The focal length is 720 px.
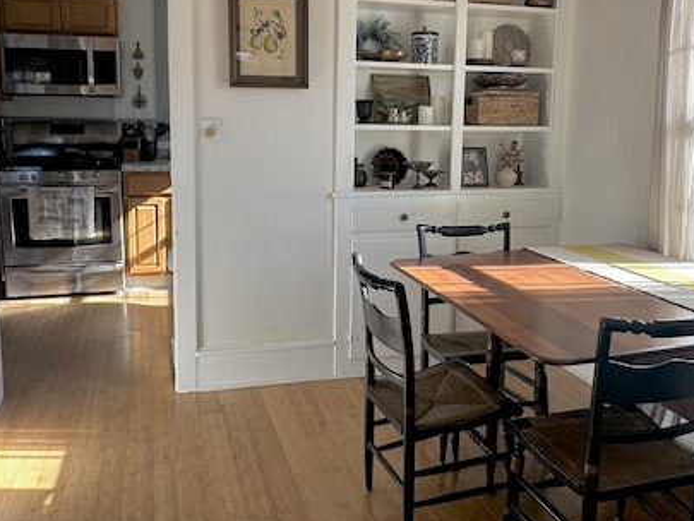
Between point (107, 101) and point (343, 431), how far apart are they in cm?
369

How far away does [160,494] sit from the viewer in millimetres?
2658

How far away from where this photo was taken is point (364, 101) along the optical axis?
3696mm

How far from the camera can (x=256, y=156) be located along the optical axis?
11.3 feet

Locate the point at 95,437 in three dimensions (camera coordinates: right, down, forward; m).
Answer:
(-1.04, 0.73, 3.09)

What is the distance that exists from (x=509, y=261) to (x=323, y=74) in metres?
1.31

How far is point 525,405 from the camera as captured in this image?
249 centimetres

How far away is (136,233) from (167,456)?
276 cm

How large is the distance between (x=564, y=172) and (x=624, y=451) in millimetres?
2121

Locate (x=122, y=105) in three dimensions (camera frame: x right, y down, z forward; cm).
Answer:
(-176, -123, 568)

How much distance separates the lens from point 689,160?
2838 millimetres

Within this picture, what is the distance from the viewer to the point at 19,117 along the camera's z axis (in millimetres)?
5457

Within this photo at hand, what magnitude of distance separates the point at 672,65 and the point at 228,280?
2.21m

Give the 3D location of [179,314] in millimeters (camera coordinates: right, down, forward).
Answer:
(-797, 252, 3494)

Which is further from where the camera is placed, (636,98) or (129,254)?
(129,254)

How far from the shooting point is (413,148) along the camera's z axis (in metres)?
3.93

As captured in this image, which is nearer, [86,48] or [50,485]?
[50,485]

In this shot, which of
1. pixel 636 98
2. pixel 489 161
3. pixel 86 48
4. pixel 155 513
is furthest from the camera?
pixel 86 48

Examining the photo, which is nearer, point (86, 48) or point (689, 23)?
point (689, 23)

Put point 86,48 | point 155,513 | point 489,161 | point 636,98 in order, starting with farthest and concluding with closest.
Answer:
point 86,48 > point 489,161 > point 636,98 > point 155,513

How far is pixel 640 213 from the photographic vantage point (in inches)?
129

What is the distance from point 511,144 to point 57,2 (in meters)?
3.38

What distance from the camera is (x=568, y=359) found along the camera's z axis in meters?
1.80
